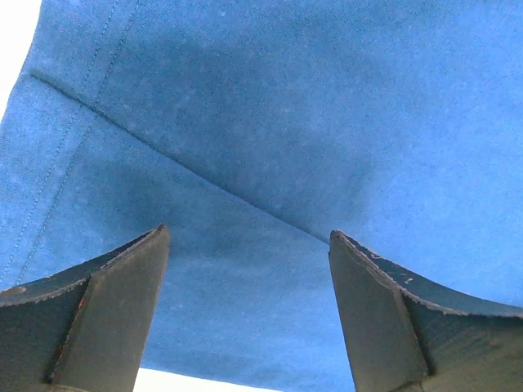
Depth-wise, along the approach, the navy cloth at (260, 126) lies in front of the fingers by 4 cm.
